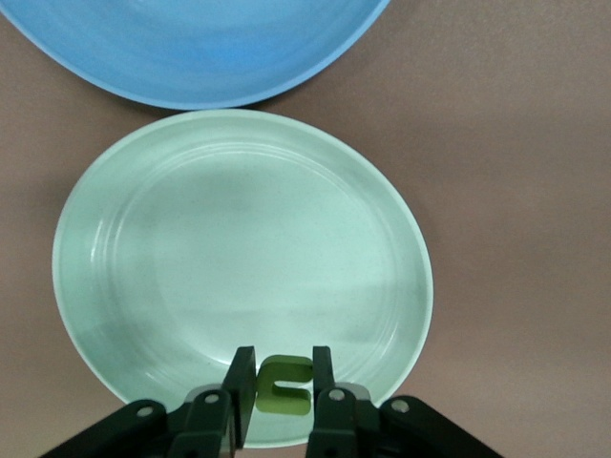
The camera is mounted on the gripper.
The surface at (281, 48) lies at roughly 17 cm from the camera.
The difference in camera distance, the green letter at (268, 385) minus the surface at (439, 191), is -5 cm.
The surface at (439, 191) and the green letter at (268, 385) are 13 cm apart.
